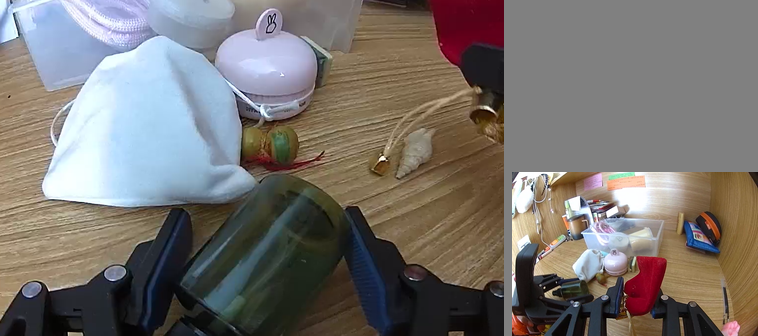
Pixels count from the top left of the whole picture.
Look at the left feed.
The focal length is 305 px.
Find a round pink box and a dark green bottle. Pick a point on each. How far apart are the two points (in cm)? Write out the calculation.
Round pink box: pixel (266, 74), depth ≈ 15.8 cm
Dark green bottle: pixel (266, 257), depth ≈ 7.9 cm
Gap across the image ≈ 6.6 cm
Depth gap = 15.8 − 7.9 = 7.9 cm
Straight-line distance = √(gap across the image² + depth gap²) = √(6.6² + 7.9²) = 10.3 cm
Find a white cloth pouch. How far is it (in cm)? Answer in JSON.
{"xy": [152, 129], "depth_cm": 11.0}
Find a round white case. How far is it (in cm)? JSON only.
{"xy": [192, 10], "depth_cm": 18.4}
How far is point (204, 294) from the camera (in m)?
0.07
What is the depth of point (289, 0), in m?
0.20
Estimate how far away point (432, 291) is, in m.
0.06
